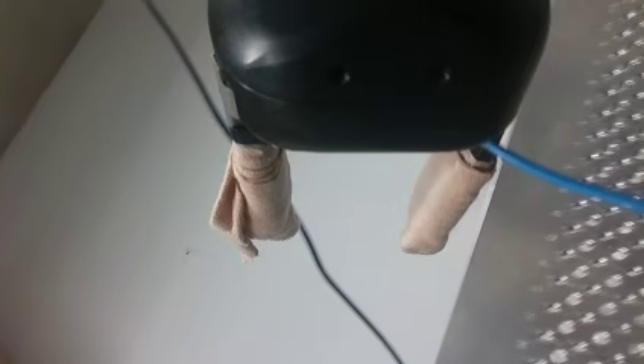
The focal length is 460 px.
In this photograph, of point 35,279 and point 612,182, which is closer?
point 612,182

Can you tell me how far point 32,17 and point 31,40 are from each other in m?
0.10

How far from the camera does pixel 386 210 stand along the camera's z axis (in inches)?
47.30

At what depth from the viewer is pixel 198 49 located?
5.929 feet

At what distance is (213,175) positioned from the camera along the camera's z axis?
1485mm

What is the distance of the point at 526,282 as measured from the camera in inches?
13.07

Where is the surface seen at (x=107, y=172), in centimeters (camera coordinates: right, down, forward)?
(-80.9, -8.9, 170.3)

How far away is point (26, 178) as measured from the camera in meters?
1.90

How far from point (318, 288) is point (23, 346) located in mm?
1031

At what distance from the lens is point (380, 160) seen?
1.27m

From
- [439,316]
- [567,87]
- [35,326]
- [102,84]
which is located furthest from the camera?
[102,84]

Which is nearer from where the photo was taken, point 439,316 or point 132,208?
point 439,316

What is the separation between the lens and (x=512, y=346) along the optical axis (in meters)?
0.32

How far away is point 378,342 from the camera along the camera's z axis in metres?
1.07

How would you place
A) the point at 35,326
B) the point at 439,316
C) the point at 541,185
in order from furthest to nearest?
the point at 35,326
the point at 439,316
the point at 541,185

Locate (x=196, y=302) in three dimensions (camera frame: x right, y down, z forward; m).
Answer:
(-0.367, 0.300, 1.301)

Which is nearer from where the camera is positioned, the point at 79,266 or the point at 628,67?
the point at 628,67

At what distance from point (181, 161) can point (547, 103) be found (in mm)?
1362

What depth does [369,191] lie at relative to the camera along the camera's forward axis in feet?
4.07

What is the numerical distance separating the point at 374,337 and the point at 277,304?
10.89 inches

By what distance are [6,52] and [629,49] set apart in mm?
2322

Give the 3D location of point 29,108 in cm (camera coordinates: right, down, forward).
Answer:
(-135.9, -40.2, 211.2)

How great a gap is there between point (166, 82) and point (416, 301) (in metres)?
1.29
